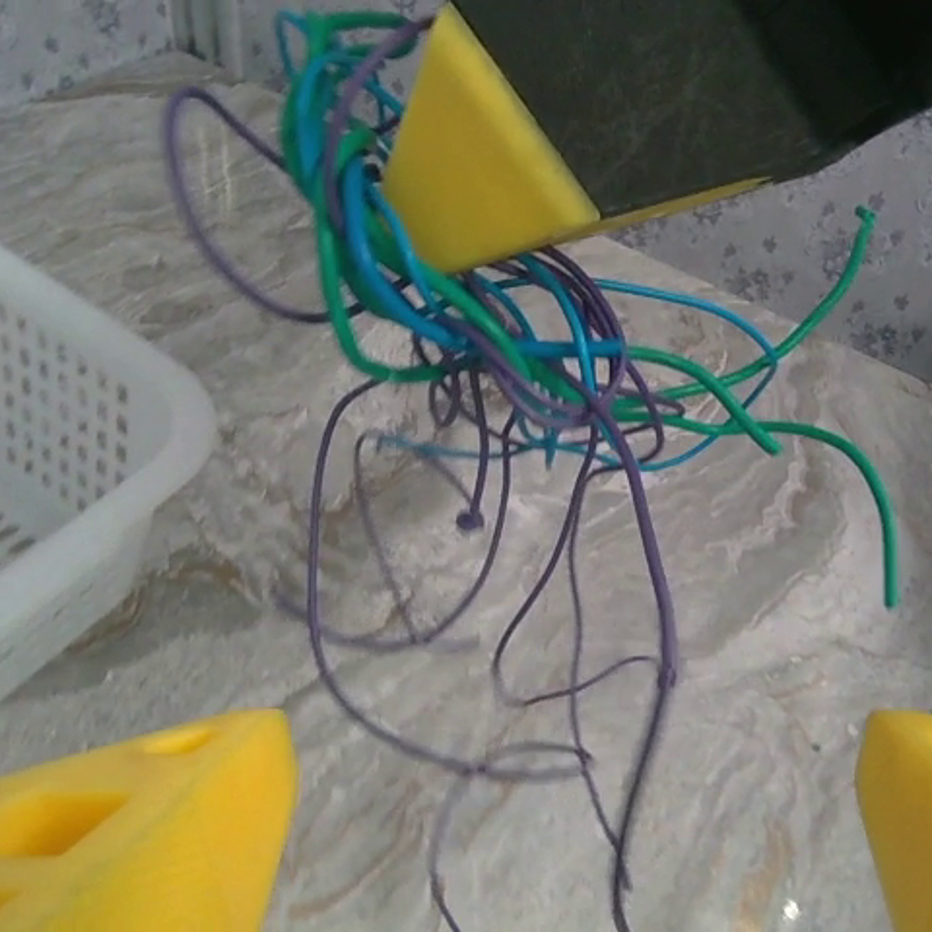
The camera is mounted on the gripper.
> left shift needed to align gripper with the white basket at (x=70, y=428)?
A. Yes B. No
A
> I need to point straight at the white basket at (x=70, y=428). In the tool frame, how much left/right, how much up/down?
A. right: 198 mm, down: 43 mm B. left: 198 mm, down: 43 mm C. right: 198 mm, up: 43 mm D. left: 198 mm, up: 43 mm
B
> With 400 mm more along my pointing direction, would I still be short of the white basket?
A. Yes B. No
B
